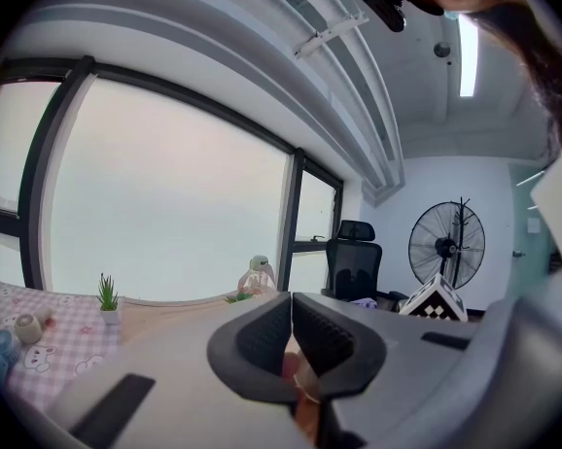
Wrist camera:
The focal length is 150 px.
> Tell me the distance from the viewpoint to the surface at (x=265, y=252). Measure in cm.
118
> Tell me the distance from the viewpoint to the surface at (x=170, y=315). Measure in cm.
37
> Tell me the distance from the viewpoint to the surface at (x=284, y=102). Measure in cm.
74
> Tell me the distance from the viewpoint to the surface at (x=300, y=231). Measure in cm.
144
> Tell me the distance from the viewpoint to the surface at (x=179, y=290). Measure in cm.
74
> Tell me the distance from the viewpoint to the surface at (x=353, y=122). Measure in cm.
104
